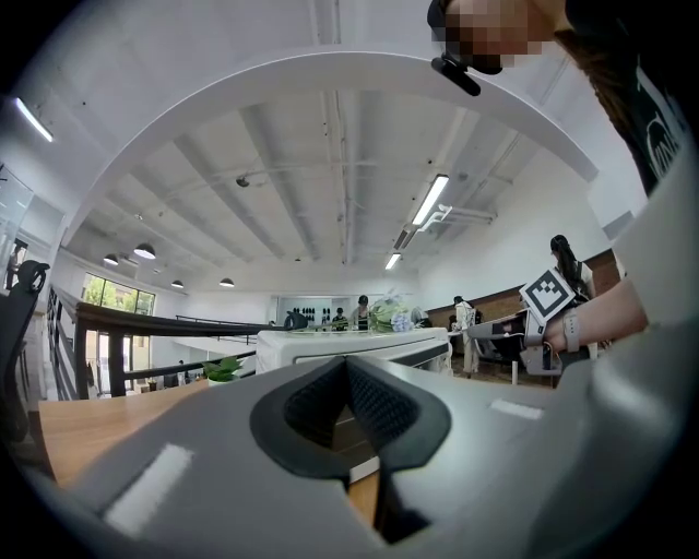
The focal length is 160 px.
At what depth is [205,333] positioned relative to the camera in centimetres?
73.4

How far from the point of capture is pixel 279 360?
167 mm

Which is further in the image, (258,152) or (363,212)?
(363,212)

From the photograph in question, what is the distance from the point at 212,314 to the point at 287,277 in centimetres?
344.6

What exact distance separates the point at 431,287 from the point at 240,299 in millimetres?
7010

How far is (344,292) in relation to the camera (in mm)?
6017

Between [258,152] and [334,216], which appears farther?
[334,216]

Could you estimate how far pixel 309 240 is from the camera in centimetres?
523.7

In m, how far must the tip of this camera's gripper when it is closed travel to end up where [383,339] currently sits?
0.17

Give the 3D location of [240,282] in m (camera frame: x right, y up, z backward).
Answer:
(-4.128, -0.246, -5.904)

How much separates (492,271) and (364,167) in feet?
10.66

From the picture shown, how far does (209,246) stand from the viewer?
485.1 cm

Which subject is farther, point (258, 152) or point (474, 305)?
point (474, 305)

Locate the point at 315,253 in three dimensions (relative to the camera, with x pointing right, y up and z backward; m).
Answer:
(-1.107, 0.835, -6.045)

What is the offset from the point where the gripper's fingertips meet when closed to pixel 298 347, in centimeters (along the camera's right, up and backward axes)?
(-6.3, -3.2, -7.3)

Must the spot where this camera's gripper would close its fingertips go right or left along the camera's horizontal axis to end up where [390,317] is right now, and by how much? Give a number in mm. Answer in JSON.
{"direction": "right", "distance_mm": 95}

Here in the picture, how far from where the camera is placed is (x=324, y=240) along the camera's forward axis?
5.26m

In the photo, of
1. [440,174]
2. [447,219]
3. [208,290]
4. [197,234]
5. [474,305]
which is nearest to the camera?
[440,174]

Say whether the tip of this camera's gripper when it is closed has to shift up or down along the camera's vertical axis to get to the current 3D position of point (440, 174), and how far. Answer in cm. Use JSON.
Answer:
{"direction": "up", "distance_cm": 149.7}

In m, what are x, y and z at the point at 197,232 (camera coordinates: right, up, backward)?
(-4.585, 1.374, -4.000)

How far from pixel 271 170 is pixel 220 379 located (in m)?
2.52

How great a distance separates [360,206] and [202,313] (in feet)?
23.20

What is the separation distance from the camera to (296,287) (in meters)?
6.00

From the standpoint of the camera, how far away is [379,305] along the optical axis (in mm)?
399

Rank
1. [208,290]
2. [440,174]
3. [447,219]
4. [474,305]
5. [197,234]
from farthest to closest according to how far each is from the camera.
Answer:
[208,290] → [197,234] → [474,305] → [447,219] → [440,174]

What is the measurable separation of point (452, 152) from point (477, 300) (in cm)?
311.7

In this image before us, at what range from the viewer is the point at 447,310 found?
171.97 inches
